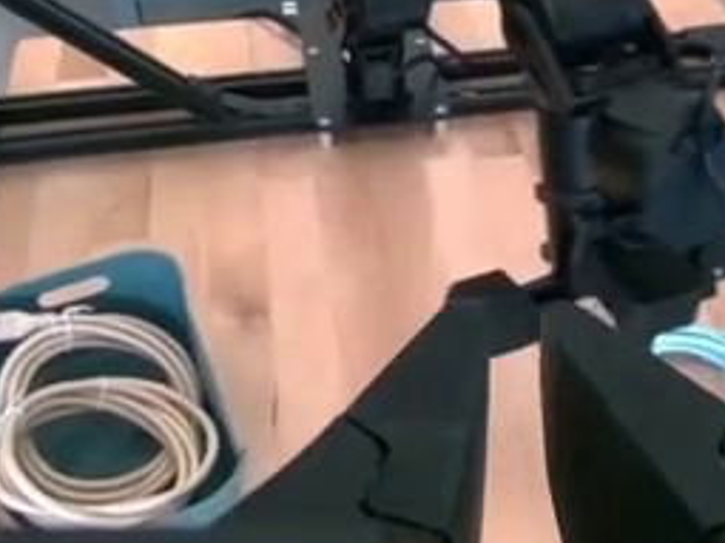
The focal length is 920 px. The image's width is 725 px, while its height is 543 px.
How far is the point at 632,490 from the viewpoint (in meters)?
0.075

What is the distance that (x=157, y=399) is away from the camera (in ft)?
1.953

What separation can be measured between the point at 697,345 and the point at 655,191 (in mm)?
256

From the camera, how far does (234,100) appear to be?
2.744ft

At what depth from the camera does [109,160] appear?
0.839 meters

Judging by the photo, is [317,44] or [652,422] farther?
[317,44]

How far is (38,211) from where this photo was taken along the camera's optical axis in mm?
800

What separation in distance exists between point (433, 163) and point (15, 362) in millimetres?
388

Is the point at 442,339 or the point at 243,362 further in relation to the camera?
the point at 243,362

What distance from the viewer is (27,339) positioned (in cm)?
60.9

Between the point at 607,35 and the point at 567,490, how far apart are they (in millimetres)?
422

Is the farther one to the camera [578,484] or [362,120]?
[362,120]

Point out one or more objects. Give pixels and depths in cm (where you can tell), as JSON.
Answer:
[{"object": "teal tray", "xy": [61, 294], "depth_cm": 62.4}, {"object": "beige cable", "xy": [98, 422]}]

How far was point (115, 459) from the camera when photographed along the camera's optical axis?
2.041 feet

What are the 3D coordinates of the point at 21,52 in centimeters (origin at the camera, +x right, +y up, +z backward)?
(-34.1, 22.1, -93.8)

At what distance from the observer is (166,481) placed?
57.5 centimetres

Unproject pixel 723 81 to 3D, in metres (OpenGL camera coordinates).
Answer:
(0.355, 0.187, -0.870)

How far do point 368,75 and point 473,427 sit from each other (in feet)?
2.537
